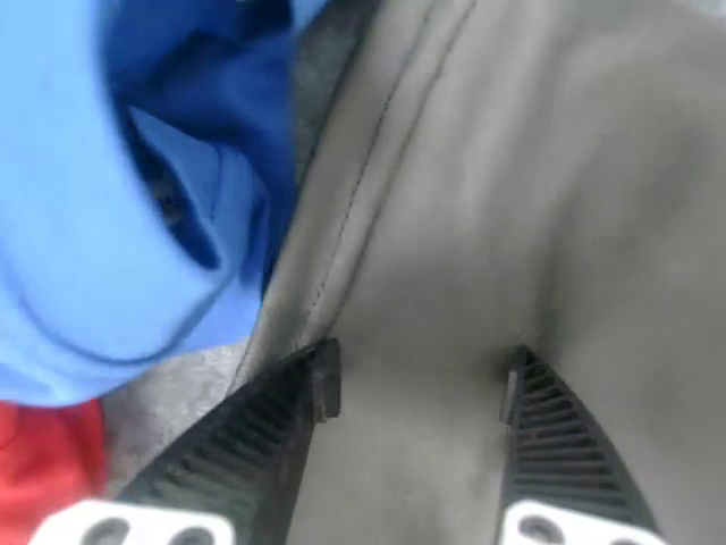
camera depth of point (x=428, y=363): 12.6 cm
farther from viewpoint point (x=283, y=19) vs point (x=222, y=384): point (x=222, y=384)
farther one between point (x=458, y=296) and point (x=596, y=487): point (x=458, y=296)
point (x=600, y=156) camera distance: 11.4 cm
depth to point (x=346, y=24): 11.5 cm
